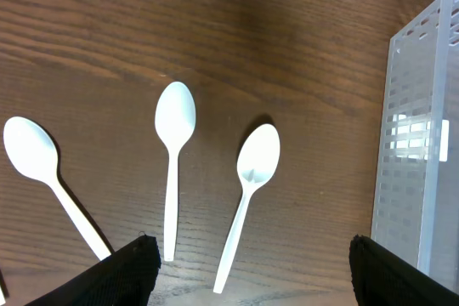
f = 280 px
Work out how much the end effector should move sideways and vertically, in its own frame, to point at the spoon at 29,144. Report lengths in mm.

Aligning the claw with the spoon at 29,144 in the gripper's own frame takes 199mm to the left and 28mm down.

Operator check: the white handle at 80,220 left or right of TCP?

The white handle at 80,220? left.

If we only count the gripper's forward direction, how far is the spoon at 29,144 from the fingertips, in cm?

Close to 15.3cm.

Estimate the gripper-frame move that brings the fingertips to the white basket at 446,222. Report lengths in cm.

It's 21.5cm to the right, 12.8cm down and 16.7cm forward in the gripper's frame.

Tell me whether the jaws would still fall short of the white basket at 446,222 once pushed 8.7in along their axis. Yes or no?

No.

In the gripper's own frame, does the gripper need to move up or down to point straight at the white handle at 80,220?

Shift down.

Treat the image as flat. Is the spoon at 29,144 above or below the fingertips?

In the image, the spoon at 29,144 is above the fingertips.

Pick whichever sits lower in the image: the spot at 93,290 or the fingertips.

The spot at 93,290 is lower in the image.

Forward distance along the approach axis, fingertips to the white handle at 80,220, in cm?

About 12.7cm along the axis.

